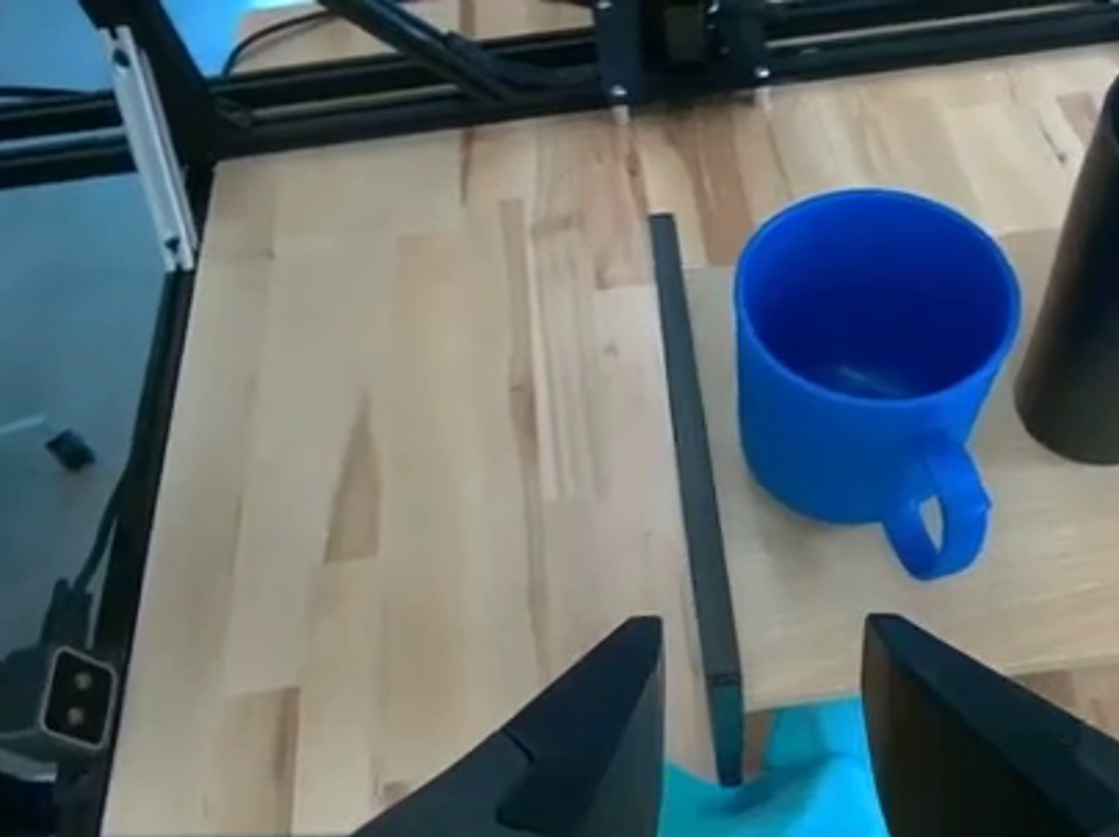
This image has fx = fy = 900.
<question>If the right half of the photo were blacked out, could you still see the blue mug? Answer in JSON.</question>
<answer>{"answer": "no"}</answer>
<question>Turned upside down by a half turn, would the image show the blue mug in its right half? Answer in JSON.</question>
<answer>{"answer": "no"}</answer>
